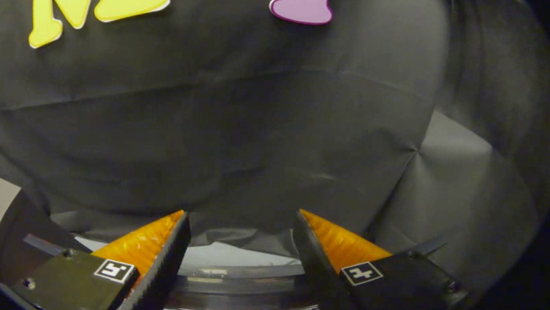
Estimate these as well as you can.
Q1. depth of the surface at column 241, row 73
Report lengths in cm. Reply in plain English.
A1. The surface at column 241, row 73 has a depth from the camera of 37.8 cm.

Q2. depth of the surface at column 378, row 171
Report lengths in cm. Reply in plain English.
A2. The camera is separated from the surface at column 378, row 171 by 57.8 cm.

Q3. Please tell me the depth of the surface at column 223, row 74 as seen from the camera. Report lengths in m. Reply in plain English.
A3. The depth of the surface at column 223, row 74 is 0.370 m.

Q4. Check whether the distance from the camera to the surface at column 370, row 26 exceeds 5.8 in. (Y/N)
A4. Y

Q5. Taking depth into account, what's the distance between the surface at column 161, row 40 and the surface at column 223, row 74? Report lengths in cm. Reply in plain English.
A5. Taking depth into account, the surface at column 161, row 40 and the surface at column 223, row 74 are 13.6 cm apart.

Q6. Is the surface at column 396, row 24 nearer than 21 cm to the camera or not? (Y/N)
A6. N

